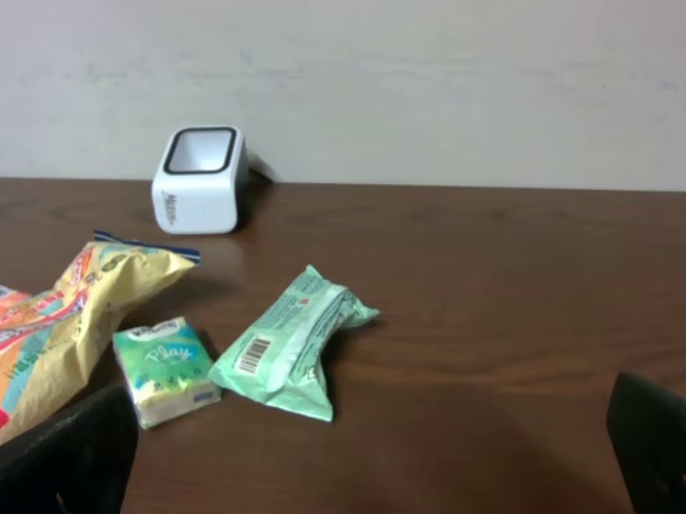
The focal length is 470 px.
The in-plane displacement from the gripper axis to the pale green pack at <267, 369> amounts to 61 millimetres left and 115 millimetres down.
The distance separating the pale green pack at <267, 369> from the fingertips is 209 millimetres.
